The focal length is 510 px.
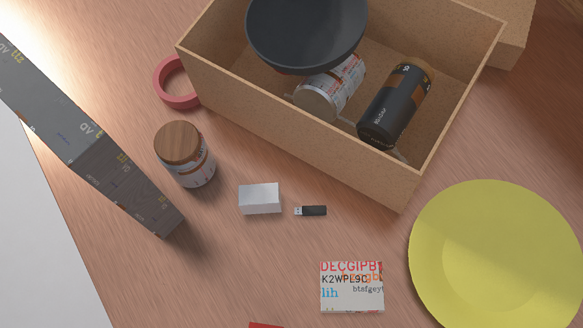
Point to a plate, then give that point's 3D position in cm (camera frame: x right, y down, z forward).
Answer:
(495, 258), at (29.6, 13.8, 73.6)

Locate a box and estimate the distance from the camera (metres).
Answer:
(81, 142), 0.501 metres

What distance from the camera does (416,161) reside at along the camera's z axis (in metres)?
0.800

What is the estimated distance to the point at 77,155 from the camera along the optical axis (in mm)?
495

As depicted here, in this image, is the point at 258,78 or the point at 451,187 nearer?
the point at 451,187

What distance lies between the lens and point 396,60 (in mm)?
871

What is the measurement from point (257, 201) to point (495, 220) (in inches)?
13.99

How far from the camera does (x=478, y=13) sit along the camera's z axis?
0.700 metres

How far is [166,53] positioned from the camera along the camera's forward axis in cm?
90.8

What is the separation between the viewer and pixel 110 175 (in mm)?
557

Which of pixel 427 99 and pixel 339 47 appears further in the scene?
pixel 427 99

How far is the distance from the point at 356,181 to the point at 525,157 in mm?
275

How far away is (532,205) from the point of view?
29.50 inches

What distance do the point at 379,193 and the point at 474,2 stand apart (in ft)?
1.180

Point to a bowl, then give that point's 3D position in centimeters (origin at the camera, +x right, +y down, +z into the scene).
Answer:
(305, 32), at (2.2, -20.2, 77.9)

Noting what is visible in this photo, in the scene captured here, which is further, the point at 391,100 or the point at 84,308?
the point at 84,308

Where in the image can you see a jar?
(185, 153)

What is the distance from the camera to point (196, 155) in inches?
28.55

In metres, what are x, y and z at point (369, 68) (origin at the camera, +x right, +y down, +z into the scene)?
(0.134, -0.163, 0.868)

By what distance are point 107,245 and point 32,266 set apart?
1067 millimetres

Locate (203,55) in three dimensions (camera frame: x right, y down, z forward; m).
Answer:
(-0.135, -0.168, 0.784)
